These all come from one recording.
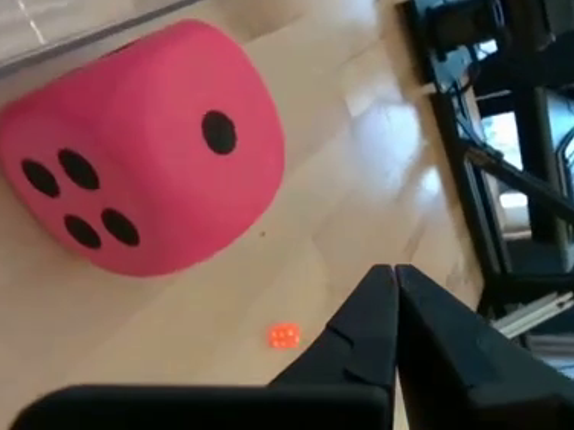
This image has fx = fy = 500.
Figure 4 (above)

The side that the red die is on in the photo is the left.
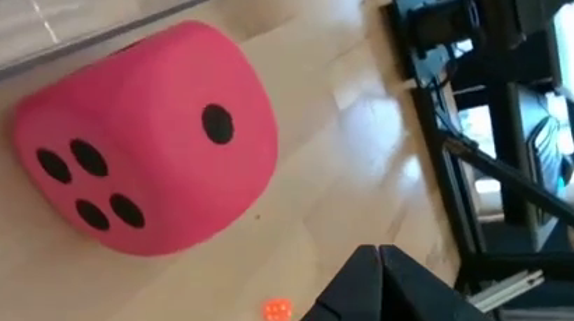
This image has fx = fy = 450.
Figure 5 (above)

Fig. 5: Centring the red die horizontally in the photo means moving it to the right.
